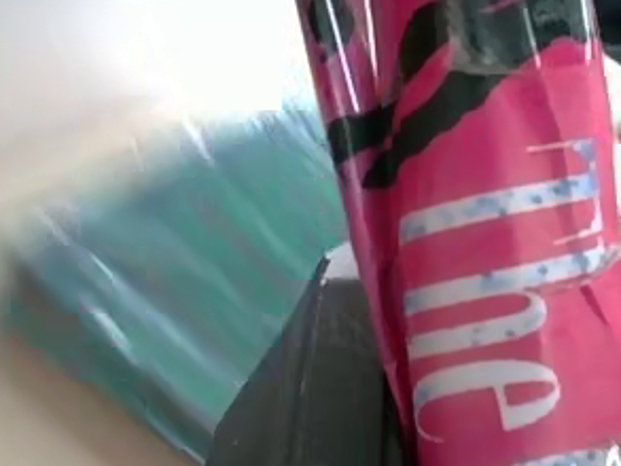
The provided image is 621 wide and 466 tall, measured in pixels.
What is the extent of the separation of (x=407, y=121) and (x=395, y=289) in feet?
0.040

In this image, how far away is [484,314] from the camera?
57 mm

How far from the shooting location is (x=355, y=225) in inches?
2.46

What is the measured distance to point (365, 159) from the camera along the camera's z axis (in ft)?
0.198

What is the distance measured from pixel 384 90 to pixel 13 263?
0.863 feet

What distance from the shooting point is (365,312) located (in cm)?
7.2

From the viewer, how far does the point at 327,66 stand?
6.1 centimetres

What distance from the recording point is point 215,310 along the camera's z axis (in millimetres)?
281

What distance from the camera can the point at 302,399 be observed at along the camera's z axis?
0.063m

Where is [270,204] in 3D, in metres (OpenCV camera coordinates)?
(-0.015, -0.011, 0.335)

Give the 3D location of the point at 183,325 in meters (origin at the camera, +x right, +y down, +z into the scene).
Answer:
(-0.039, 0.029, 0.271)

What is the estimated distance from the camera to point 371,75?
59 mm

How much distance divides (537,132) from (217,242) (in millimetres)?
256

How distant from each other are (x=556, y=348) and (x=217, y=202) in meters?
0.274

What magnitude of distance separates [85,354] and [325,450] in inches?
8.39

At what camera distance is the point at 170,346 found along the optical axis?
0.263 meters

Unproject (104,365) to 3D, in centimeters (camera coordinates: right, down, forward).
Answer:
(-6.0, 3.9, 25.8)
